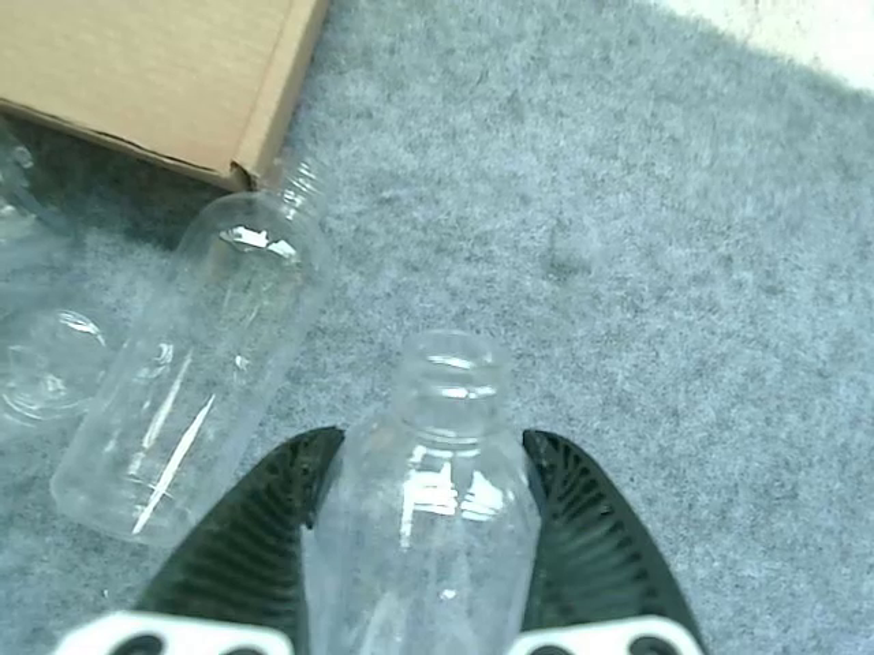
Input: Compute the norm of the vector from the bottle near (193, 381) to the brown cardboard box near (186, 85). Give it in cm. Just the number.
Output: 9.0
